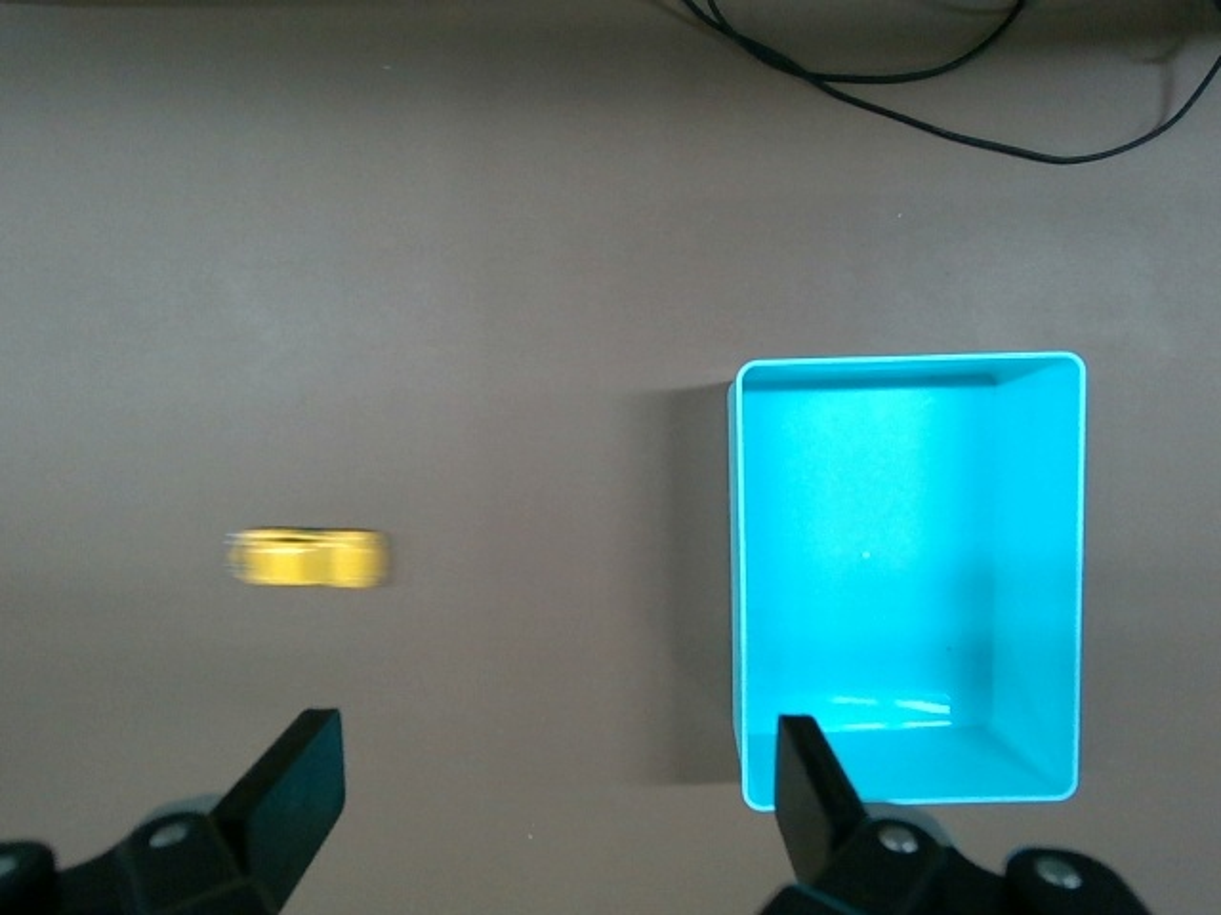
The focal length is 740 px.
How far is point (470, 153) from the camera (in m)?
0.595
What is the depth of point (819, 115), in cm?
59.4
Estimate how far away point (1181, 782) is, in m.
0.633
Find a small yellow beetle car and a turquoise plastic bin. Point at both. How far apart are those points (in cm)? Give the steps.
Small yellow beetle car: at (325, 557), depth ≈ 61.6 cm
Turquoise plastic bin: at (909, 487), depth ≈ 61.5 cm
Difference across the image ≈ 49.1 cm
Depth difference = 61.6 - 61.5 = 0.1 cm
Distance = √(difference across the image² + depth difference²) = √(49.1² + 0.1²) = 49.1 cm
